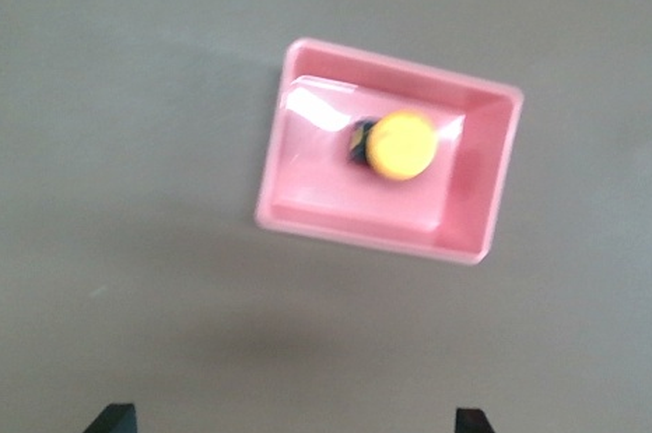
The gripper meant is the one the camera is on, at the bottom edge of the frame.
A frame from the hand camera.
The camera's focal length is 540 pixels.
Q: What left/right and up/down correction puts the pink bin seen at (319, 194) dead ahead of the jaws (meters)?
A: Right: 0.001 m / up: 0.054 m
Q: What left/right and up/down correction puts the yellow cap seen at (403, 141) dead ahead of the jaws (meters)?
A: Right: 0.051 m / up: 0.089 m
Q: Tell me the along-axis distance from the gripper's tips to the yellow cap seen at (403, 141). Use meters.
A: 0.157 m
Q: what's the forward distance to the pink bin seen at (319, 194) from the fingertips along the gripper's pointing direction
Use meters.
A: 0.232 m
